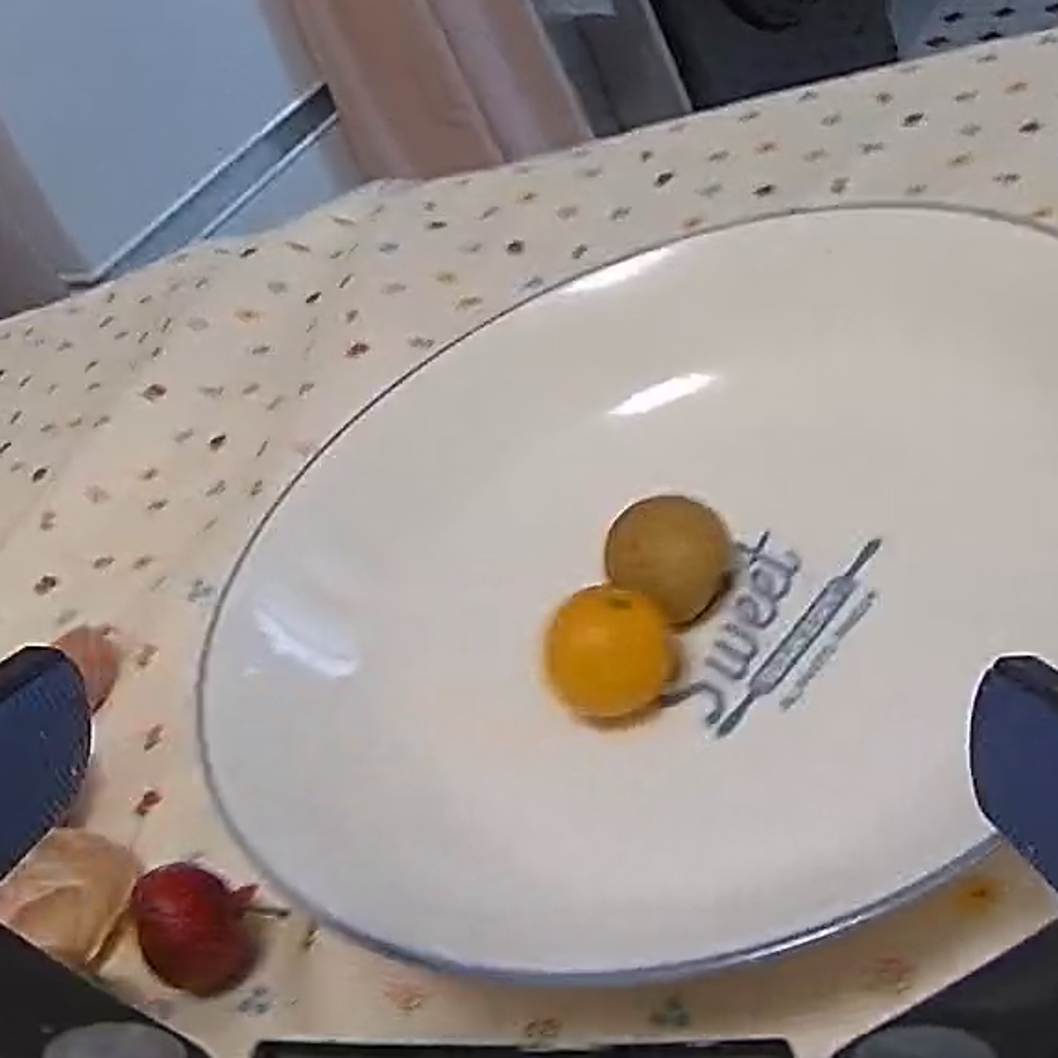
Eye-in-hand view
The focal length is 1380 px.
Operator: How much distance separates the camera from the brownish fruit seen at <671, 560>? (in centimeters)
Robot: 27.1
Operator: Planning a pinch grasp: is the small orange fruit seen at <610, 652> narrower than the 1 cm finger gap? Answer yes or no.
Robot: No
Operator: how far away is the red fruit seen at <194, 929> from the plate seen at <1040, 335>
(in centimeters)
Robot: 20.6
